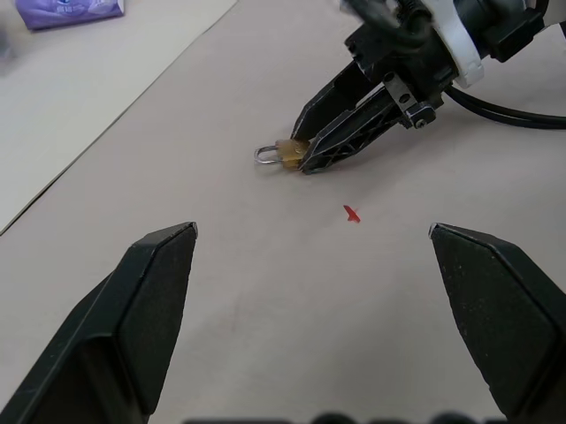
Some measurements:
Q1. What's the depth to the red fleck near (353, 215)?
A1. Looks like 8.2 in.

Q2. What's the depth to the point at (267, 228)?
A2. Looks like 8.2 in.

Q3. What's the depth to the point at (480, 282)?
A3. Looks like 3.1 in.

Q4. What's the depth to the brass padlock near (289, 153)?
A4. Looks like 9.3 in.

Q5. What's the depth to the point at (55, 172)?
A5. Looks like 9.9 in.

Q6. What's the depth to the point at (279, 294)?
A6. Looks like 7.1 in.

